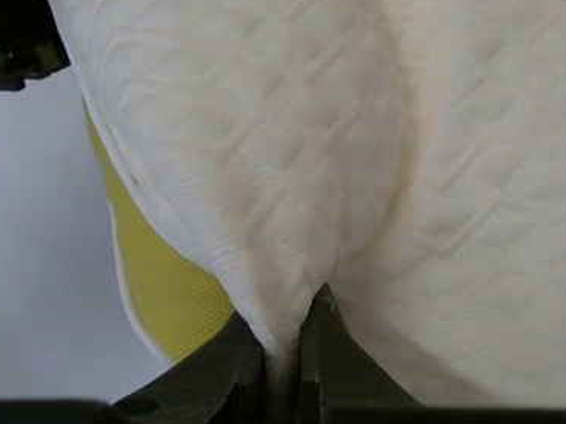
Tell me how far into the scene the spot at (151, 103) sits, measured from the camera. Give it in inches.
Around 5.3 in.

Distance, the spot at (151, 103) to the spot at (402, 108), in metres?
Around 0.070 m.

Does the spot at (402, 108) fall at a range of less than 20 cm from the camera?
Yes.

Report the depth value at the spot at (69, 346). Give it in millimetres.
Around 338 mm.

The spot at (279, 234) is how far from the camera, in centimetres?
Around 12.5 cm.

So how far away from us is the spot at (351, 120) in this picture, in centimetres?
Around 15.0 cm.

